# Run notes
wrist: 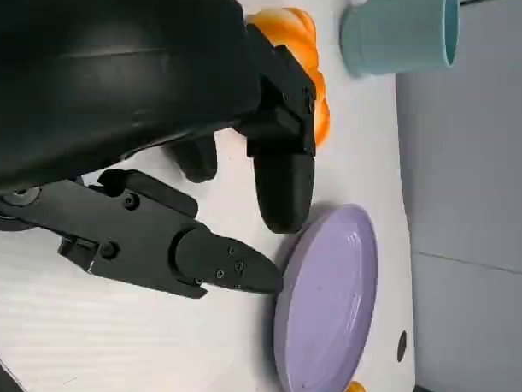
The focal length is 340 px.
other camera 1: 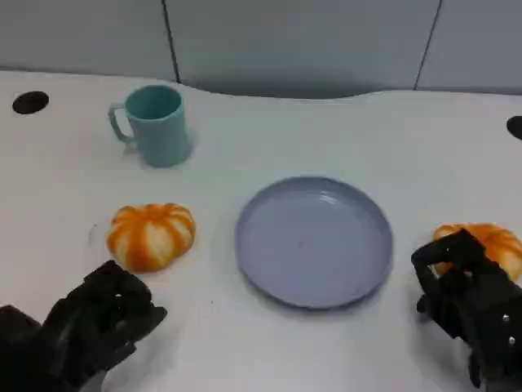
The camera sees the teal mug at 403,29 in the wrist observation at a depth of 270 mm.
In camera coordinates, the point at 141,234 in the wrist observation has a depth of 94 mm.
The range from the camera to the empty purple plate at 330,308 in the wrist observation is 343 mm.
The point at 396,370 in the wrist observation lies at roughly 578 mm from the camera.
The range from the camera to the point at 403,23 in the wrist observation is 267 mm.
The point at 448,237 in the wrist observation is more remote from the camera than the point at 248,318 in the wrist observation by 285 mm.
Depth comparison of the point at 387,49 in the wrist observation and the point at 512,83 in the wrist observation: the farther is the point at 512,83 in the wrist observation.
